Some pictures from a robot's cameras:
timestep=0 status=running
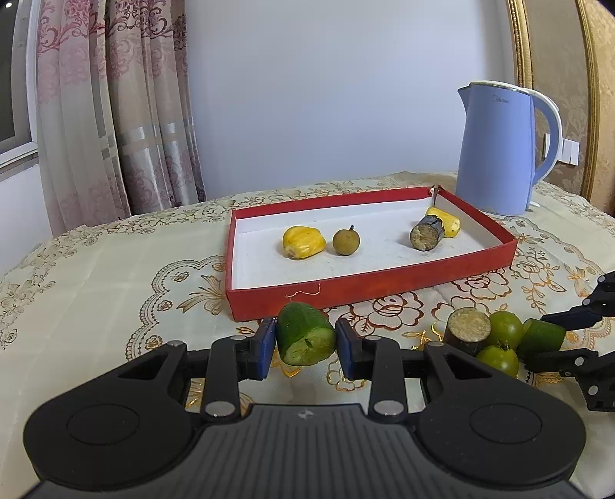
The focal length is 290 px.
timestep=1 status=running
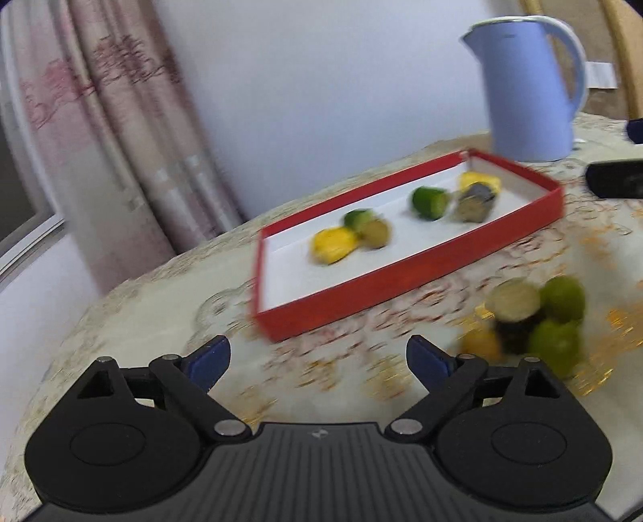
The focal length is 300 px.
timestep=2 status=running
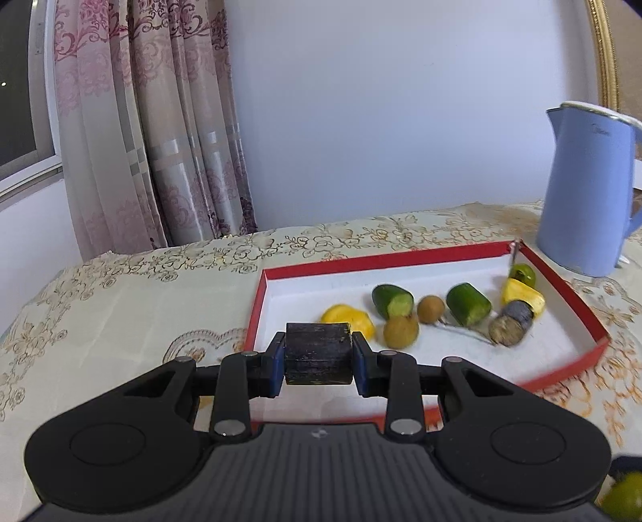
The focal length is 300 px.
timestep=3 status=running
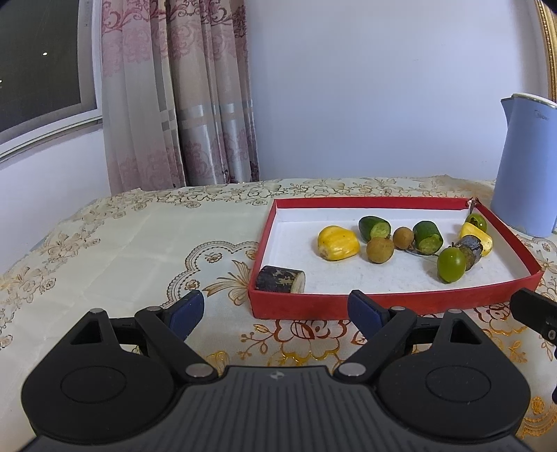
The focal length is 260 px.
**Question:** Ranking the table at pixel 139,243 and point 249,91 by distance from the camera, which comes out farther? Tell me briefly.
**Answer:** Point 249,91, by depth.

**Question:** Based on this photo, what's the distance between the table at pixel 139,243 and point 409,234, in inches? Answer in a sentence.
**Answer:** It's about 14.3 in.

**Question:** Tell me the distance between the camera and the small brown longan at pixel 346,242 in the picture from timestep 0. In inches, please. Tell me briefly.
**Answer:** About 12.1 in from the camera.

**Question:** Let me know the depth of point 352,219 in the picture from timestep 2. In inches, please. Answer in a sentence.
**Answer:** Its depth is about 44.2 in.

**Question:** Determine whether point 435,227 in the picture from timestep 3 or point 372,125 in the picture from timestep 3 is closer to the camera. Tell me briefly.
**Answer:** Point 435,227 in the picture from timestep 3, it seems.

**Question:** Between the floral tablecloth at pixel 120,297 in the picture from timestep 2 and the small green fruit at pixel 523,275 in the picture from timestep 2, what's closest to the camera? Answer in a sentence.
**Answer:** I'd say the small green fruit.

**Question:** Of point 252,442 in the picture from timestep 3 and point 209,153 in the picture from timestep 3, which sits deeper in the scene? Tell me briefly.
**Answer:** Point 209,153 in the picture from timestep 3, I'd say.

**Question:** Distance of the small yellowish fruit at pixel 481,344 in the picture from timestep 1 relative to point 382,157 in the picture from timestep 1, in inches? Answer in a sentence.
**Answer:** I'd say 40.1 in.

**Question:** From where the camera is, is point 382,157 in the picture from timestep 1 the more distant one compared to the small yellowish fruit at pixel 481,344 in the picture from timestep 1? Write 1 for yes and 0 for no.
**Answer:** 1

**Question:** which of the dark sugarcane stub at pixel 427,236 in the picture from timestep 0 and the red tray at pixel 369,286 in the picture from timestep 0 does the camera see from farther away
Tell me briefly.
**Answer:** The dark sugarcane stub, by depth.

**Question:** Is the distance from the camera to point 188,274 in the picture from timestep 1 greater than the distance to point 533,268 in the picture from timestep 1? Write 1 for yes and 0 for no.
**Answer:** 1

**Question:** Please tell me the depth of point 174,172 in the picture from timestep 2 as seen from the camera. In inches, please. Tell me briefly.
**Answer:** Around 27.4 in.

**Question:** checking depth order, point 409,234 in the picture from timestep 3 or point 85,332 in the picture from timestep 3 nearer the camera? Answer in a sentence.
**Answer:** Point 85,332 in the picture from timestep 3 is closer to the camera.

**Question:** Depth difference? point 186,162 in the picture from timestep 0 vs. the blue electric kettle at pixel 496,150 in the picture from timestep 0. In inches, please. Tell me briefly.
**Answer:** About 22.7 in.

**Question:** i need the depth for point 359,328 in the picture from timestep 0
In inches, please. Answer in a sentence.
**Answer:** Point 359,328 in the picture from timestep 0 sits about 8.8 in away.

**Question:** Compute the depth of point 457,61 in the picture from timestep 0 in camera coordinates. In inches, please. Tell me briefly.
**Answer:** Somewhere near 29.1 in.

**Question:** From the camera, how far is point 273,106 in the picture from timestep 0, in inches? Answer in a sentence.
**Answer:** The depth is 39.9 in.

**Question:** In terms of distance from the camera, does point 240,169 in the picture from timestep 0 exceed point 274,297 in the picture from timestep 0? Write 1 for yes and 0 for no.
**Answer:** 1

